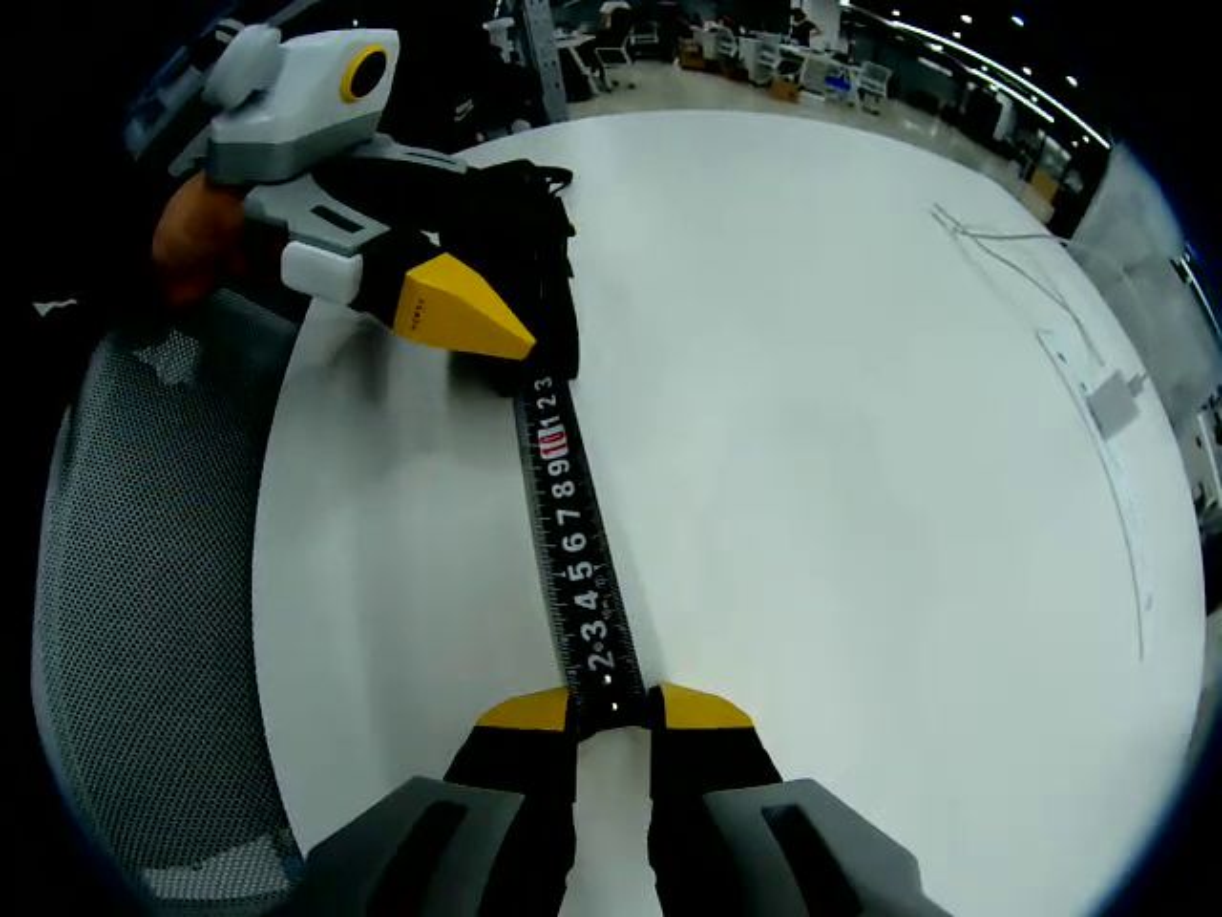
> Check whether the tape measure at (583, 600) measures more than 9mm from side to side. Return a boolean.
true
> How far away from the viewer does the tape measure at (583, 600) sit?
11.3cm
